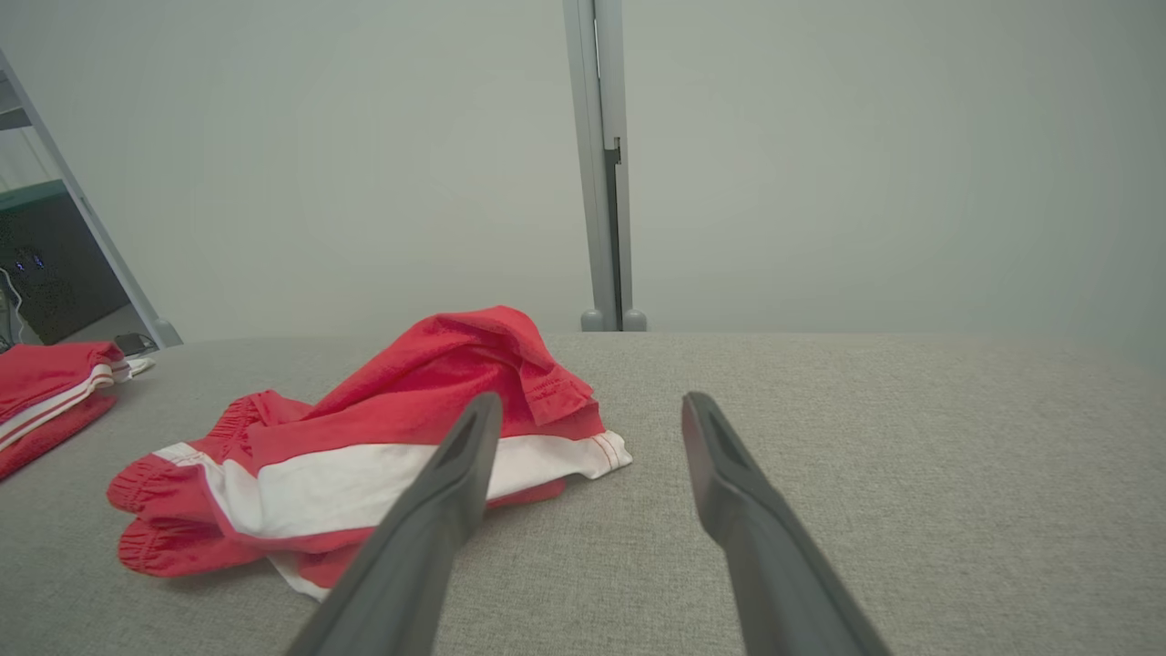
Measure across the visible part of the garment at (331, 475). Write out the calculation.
Real span ≈ 23.8 cm
Edge pixels: (126, 566), (568, 372)
Span in pixels = √((568 − 126)² + (566 − 372)²) = 483 px
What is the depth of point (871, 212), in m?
0.614
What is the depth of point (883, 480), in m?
0.251
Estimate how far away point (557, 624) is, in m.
0.197
